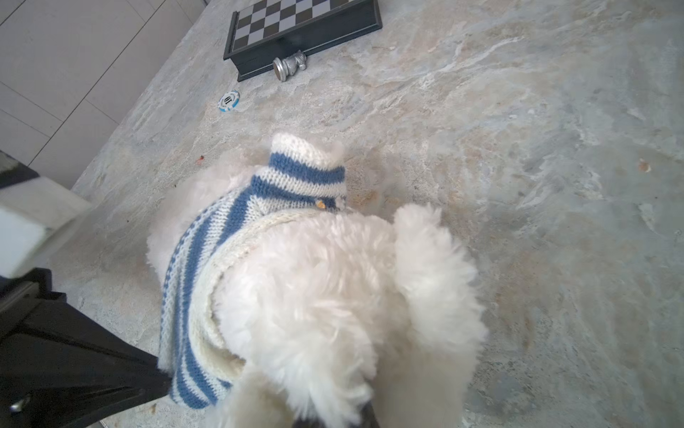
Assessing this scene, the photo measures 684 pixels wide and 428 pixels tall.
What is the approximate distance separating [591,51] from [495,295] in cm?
25.8

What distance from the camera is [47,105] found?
1.504 feet

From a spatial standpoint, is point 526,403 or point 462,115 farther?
point 462,115

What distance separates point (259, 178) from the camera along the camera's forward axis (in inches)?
4.50

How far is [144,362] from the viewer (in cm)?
14.6

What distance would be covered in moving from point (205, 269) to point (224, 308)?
0.020 meters

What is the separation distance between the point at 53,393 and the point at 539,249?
1.109 feet

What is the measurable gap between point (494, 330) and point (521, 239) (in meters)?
0.074

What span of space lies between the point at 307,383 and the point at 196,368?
8.0 cm

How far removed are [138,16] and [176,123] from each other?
315mm

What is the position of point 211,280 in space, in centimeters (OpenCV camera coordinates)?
(-5.0, 2.0, 10.2)

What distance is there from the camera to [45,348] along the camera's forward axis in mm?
119

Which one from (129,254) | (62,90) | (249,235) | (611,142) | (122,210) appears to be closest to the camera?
(249,235)

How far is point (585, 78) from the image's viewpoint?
0.771 ft

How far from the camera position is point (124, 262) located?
1.117 feet

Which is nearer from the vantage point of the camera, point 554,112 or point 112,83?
point 554,112

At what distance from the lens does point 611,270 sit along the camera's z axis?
0.177 metres

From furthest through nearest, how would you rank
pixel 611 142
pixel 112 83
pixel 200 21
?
pixel 200 21 > pixel 112 83 > pixel 611 142

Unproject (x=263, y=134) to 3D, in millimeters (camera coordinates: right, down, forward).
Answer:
(-97, -130, 349)

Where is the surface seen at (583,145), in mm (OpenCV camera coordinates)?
(225, -71, 214)

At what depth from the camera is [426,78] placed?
29.4cm

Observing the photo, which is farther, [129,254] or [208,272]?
[129,254]

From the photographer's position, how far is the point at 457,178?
237mm
